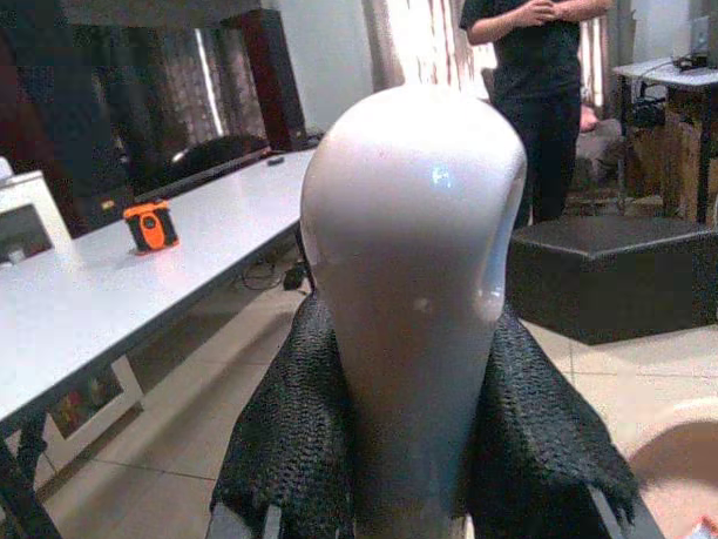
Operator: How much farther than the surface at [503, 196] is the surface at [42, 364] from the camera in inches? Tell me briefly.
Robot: 16.8 in more distance.
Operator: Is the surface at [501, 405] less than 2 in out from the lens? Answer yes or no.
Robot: no
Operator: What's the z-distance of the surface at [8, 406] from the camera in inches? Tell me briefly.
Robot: 16.6 in or so.
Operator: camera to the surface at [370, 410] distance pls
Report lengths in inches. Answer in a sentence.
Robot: The depth is 2.5 in.
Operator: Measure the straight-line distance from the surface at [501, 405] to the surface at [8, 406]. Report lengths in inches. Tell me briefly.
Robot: ~19.5 in
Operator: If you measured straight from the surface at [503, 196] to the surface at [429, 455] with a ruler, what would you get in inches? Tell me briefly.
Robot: Close to 1.4 in.
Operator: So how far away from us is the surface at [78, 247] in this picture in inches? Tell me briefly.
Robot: Somewhere near 41.3 in.
